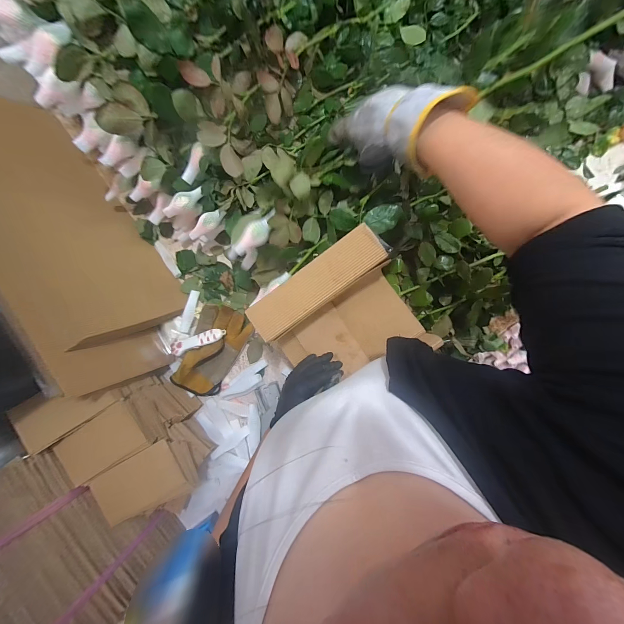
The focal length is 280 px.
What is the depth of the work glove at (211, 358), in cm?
58.7
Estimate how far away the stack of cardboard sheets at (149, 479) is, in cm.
52.0
